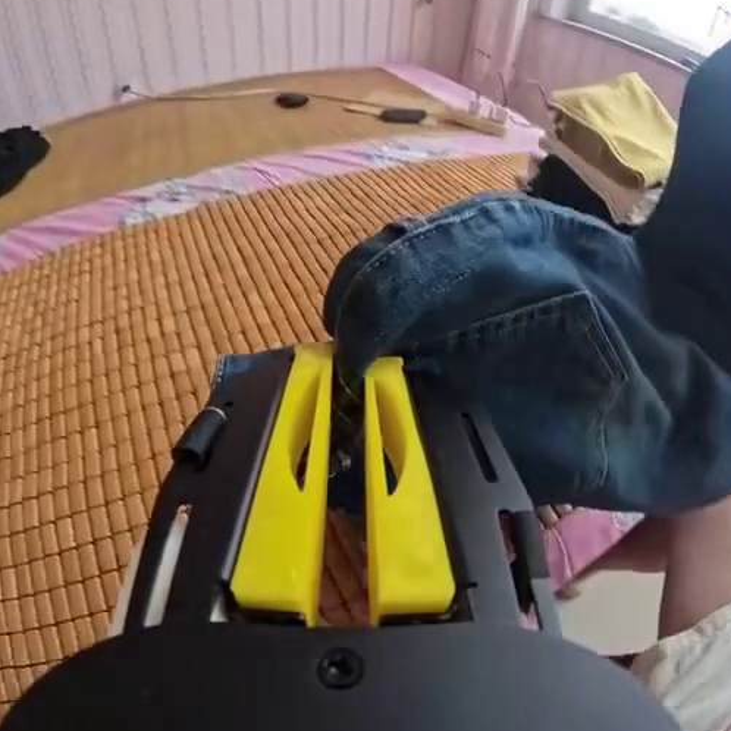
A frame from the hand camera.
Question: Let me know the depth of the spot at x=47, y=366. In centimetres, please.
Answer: 57.1

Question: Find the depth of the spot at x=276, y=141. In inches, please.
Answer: 44.2

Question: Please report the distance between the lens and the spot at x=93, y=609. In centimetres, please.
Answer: 36.9

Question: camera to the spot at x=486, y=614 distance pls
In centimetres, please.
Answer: 6.0

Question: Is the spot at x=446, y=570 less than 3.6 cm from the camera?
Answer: No.

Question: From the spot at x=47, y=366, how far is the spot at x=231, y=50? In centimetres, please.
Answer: 166.2

